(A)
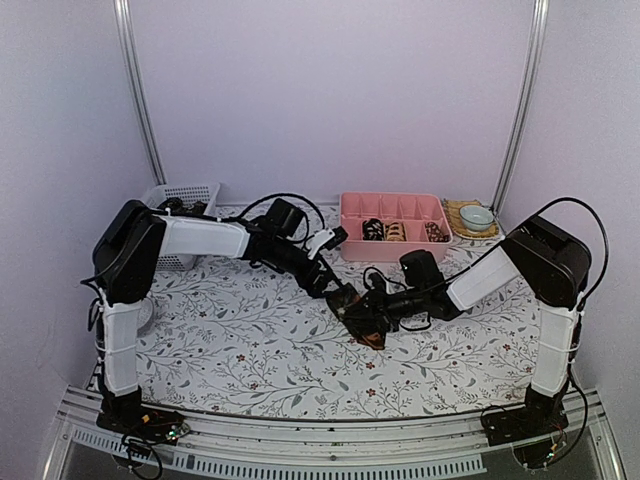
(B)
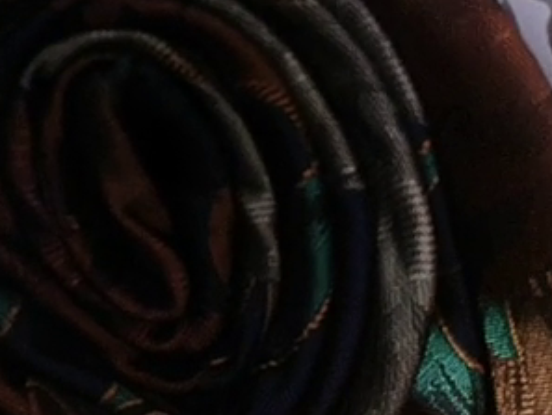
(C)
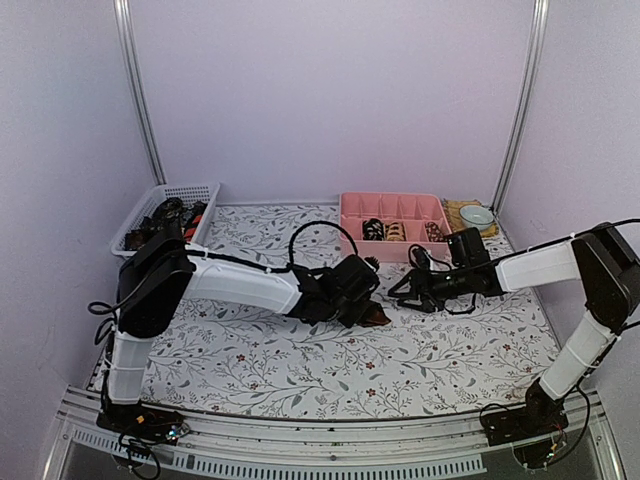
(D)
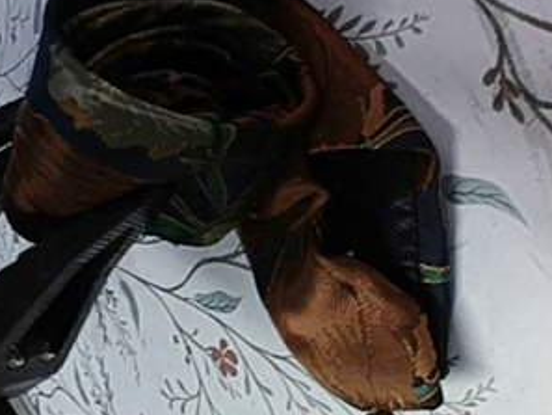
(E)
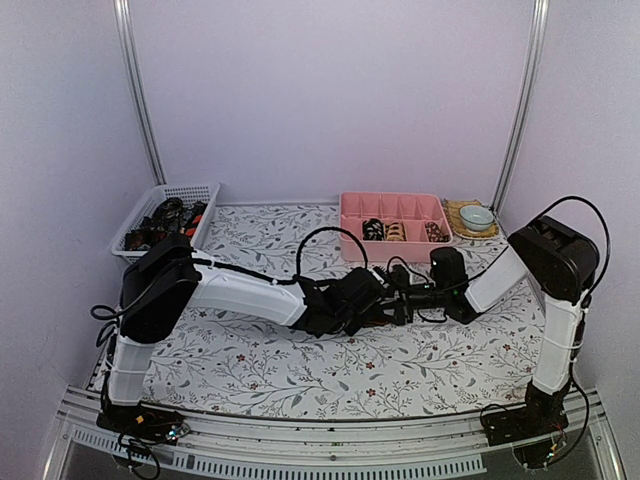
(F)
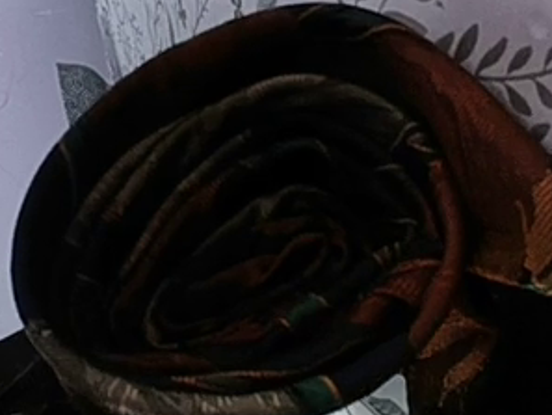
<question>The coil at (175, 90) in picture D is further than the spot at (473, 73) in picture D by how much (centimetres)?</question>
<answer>Approximately 3.1 cm</answer>
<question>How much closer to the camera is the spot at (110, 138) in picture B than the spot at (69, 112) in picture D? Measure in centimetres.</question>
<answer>6.7 cm</answer>
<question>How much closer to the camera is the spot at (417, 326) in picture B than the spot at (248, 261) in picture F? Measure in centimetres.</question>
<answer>5.1 cm</answer>
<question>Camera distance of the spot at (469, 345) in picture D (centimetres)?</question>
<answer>Approximately 14.5 cm</answer>
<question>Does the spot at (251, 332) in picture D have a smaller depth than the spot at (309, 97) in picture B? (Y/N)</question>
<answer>N</answer>
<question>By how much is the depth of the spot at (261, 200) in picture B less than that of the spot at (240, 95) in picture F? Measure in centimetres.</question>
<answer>4.3 cm</answer>
